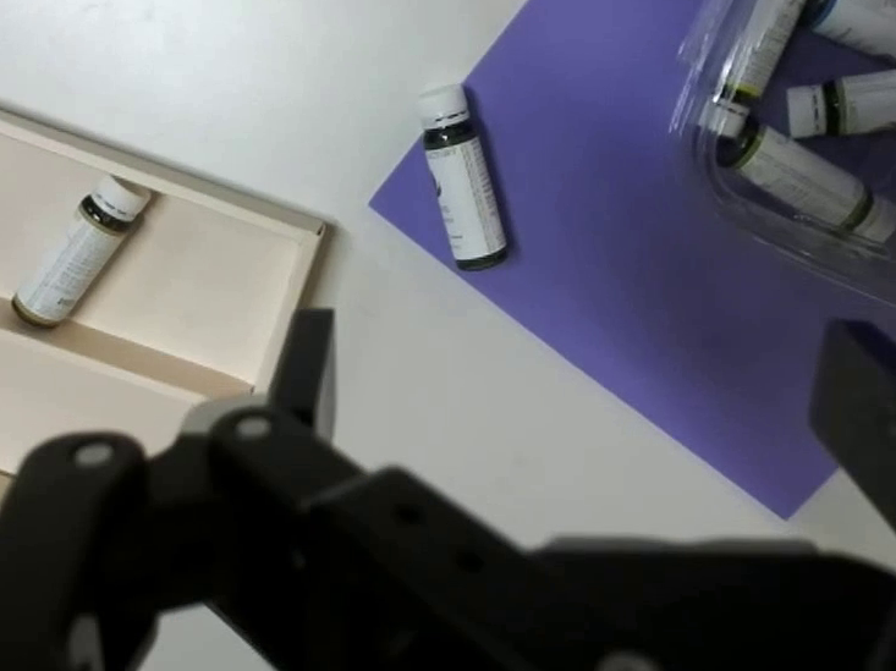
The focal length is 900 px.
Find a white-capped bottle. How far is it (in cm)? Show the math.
Location: (454, 150)
Opposite edges: (439, 89), (485, 268)
Size in the image = √((485 − 439)² + (268 − 89)²) = 185 px
True size ≈ 7.9 cm
Depth = focal length × true size ÷ size in the image = 900 × 7.9 ÷ 185 = 38.4 cm
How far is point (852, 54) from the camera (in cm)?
37.7
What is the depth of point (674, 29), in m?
0.387
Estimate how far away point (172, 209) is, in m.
0.407
